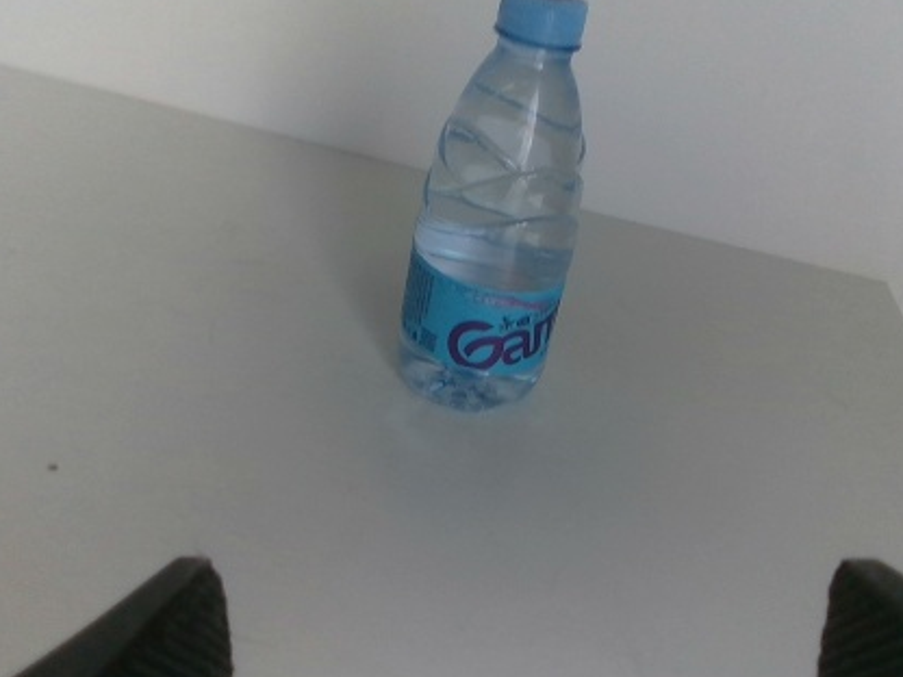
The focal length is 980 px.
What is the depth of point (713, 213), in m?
0.631
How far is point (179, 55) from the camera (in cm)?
61.6
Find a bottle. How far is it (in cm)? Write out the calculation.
Pixel: (502, 211)
Opposite edges: (424, 182), (579, 213)
Size in the image = √((579 - 424)² + (213 - 182)²) = 158 px
Real size ≈ 6.3 cm
Depth = focal length × real size / size in the image = 980 × 6.3 / 158 = 39.1 cm
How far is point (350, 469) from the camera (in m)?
0.375
